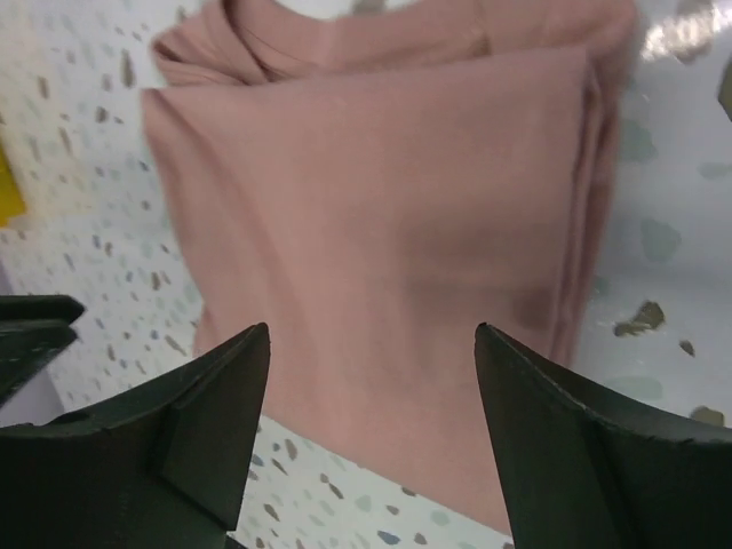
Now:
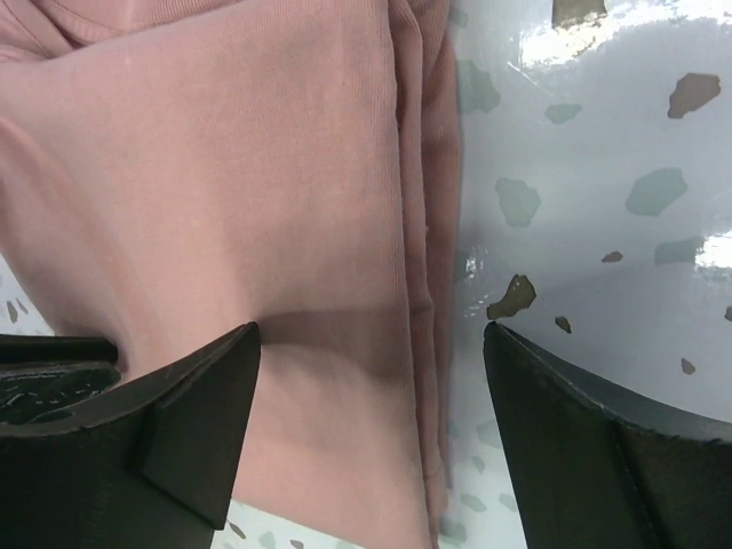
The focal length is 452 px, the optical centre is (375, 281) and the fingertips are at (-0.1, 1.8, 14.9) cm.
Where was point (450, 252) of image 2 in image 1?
[589, 276]
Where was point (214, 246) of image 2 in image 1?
[385, 253]
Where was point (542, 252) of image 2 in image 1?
[677, 283]
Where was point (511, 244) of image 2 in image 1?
[647, 275]
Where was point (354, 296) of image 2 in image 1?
[506, 308]
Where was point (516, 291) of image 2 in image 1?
[645, 315]
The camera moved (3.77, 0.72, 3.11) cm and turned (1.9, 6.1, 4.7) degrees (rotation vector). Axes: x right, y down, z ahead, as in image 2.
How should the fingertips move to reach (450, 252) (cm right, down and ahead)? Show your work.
In image 1: (589, 276)
Lens distortion: small
Corrected for the turn = (589, 276) rotated by (-1.9, -6.1, -4.7) degrees = (532, 276)
Disparity in x = 532 - 450 = 82 px
Pixels from centre = 532 - 375 = 157 px
Depth = (focal length * move right - pixels from centre * move ahead) / disparity = (452 * 3.77 - 157 * 3.11) / 82 = (1704.04 - 488.27) / 82 = 1215.77 / 82 = 14.8 cm
Right of the camera = (x - centre x) * depth / focal length = (450 - 375) * 14.8 / 452 = 2.5 cm
Down from the camera = (y - centre y) * depth / focal length = (252 - 281) * 14.8 / 452 = -0.9 cm
Offset = (right, down, depth) - fingertips = (2.5, -0.9, 14.8) - (-0.1, 1.8, 14.9) = (2.6, -2.7, -0.1) cm
Would the fingertips close on that exact spot? no
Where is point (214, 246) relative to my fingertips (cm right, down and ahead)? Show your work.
In image 1: (385, 253)
Lens distortion: small
Corrected for the turn = (385, 253) rotated by (-1.9, -6.1, -4.7) degrees = (335, 269)
Disparity in x = 335 - 214 = 121 px
Pixels from centre = 335 - 375 = -40 px
Depth = (focal length * move right - pixels from centre * move ahead) / disparity = (452 * 3.77 - (-40) * 3.11) / 121 = (1704.04 - (-124.4)) / 121 = 1828.44 / 121 = 15.1 cm
Right of the camera = (x - centre x) * depth / focal length = (214 - 375) * 15.1 / 452 = -5.4 cm
Down from the camera = (y - centre y) * depth / focal length = (246 - 281) * 15.1 / 452 = -1.2 cm
Offset = (right, down, depth) - fingertips = (-5.4, -1.2, 15.1) - (-0.1, 1.8, 14.9) = (-5.3, -3.0, 0.2) cm
Would the fingertips close on that exact spot? no
